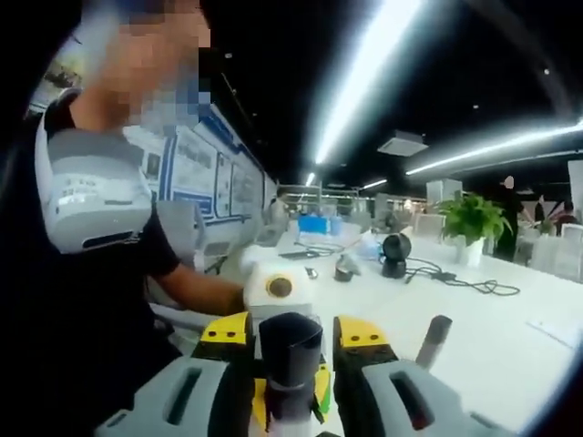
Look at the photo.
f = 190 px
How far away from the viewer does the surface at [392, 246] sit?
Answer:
561 mm
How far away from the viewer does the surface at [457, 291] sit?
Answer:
379 mm
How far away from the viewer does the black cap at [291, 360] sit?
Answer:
79 mm
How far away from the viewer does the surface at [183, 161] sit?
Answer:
1738 mm
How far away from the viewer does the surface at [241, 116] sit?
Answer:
3015 mm
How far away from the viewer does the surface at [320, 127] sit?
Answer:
3456 mm
